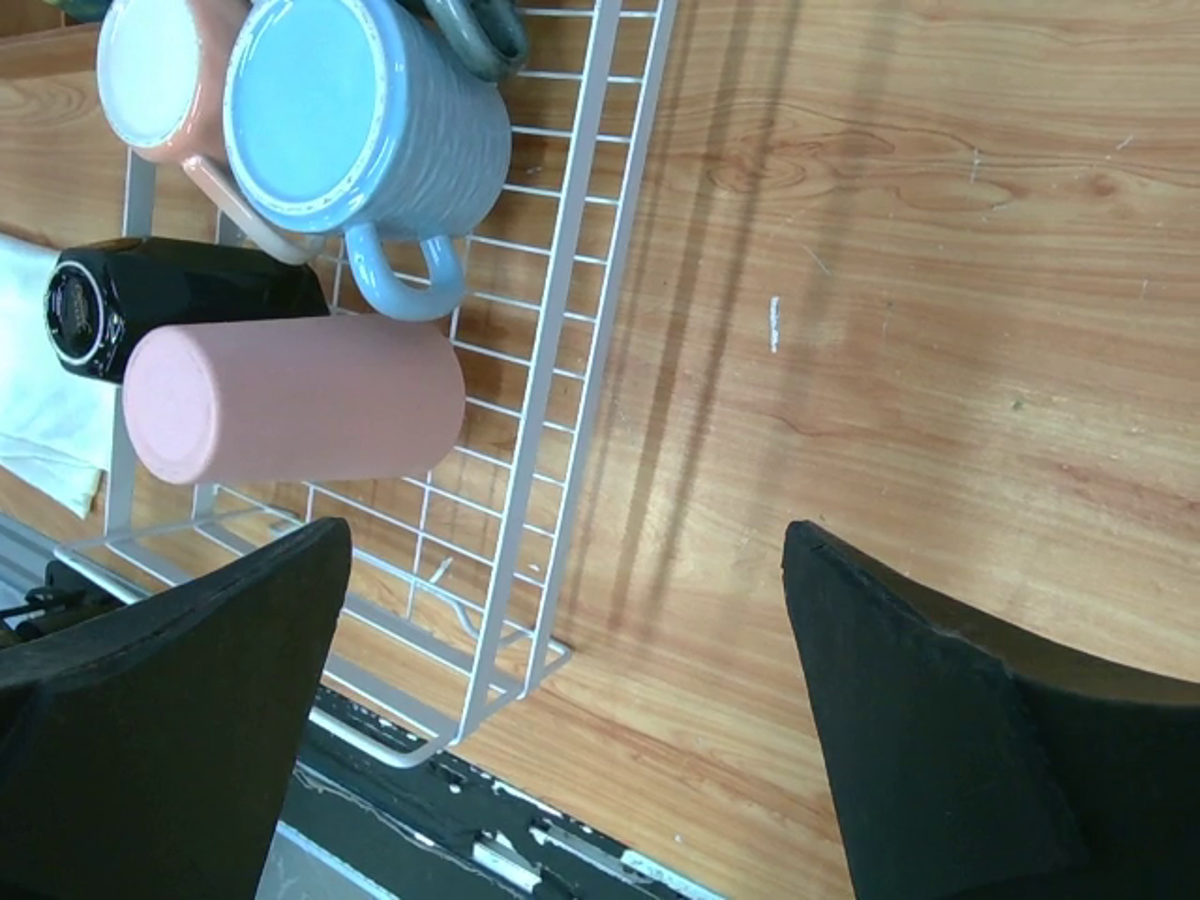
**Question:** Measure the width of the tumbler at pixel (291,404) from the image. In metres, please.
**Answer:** 0.069 m

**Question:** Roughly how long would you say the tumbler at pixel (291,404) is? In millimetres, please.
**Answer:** 144 mm

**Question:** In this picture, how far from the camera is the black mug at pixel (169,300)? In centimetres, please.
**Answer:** 32.4 cm

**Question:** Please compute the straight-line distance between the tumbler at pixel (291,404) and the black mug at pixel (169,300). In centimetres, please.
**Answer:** 9.2 cm

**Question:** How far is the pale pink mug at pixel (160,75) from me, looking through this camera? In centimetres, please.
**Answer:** 31.6 cm

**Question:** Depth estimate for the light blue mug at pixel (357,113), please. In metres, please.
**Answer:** 0.276 m

